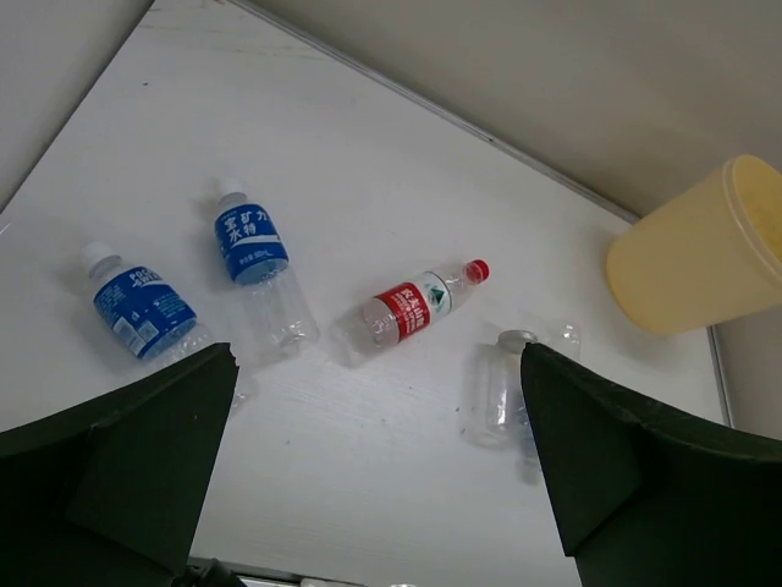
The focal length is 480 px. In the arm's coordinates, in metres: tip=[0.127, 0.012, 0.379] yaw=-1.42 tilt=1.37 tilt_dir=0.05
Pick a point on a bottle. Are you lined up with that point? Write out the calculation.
Bottle: at (277, 318)
Going straight down, the gripper lands at: (214, 473)
Offset right in the image: about 0.043 m
Offset up in the image: about 0.167 m
Image right, in the arm's axes = (cos(yaw), sin(yaw)) = (cos(-1.42), sin(-1.42)) = (0.150, -0.989)
Image up, in the arm's axes = (-sin(yaw), cos(yaw)) = (0.989, 0.150)
Move = offset right * image right + offset up * image up = 0.043 * (0.150, -0.989) + 0.167 * (0.989, 0.150) = (0.172, -0.017) m
Target = tip + move = (0.127, 0.012) + (0.172, -0.017) = (0.299, -0.005) m
Distance to move = sqrt(0.172^2 + (-0.017)^2) = 0.173 m
Lined up (within 0.02 m)? 0.173 >= 0.02, so no
